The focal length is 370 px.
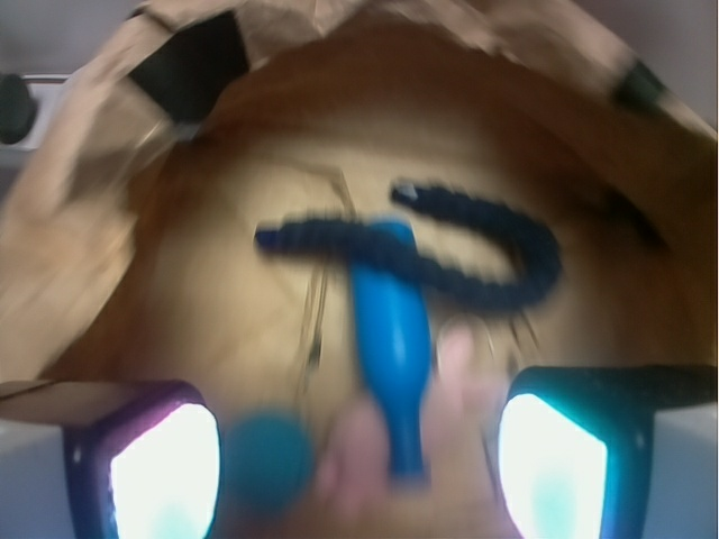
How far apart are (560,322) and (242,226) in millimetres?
177

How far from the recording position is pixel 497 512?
0.177 m

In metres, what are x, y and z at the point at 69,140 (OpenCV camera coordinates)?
(-0.073, -0.036, 0.094)

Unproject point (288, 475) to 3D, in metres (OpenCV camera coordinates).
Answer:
(-0.024, 0.089, 0.162)

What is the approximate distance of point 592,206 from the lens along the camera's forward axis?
0.647 feet

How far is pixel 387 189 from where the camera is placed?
0.202 meters

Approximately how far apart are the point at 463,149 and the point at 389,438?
154mm

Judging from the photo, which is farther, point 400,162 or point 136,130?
point 400,162

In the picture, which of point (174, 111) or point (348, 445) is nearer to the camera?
point (174, 111)

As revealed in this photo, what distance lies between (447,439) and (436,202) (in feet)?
0.395

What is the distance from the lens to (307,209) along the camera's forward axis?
200 millimetres

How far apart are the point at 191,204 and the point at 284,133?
6.4cm

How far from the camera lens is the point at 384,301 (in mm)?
162

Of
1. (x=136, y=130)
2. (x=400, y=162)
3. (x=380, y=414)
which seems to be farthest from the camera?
(x=400, y=162)

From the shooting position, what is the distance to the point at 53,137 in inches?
3.71

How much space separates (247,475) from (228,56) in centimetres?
16.8

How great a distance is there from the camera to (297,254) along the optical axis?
0.197m

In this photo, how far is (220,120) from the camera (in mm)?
199

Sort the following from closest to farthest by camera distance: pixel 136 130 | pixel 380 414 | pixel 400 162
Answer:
pixel 136 130 < pixel 380 414 < pixel 400 162

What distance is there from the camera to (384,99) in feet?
0.622

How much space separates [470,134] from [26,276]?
0.658ft

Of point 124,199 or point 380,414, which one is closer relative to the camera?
point 124,199

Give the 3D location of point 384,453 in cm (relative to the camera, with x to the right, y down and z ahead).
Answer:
(1.9, 7.8, 15.9)
